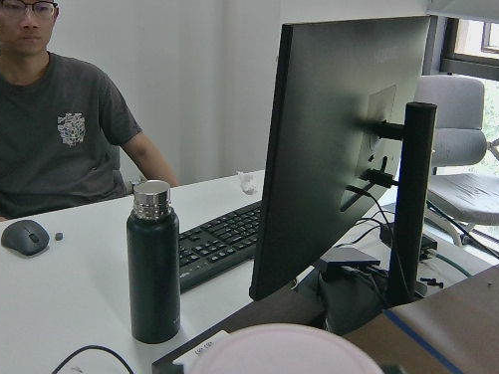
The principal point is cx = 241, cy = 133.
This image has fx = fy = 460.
Prompt: Tell me the x, y and z of the dark bottle as seen from the camera, in meters, with x right, y down, z forward.
Response: -0.115, 0.116, 0.600

Prompt: How is the monitor positioned relative to the camera? Give its x, y, z in meters, where the axes are x right, y down, z forward.
Response: 0.126, -0.070, 0.550

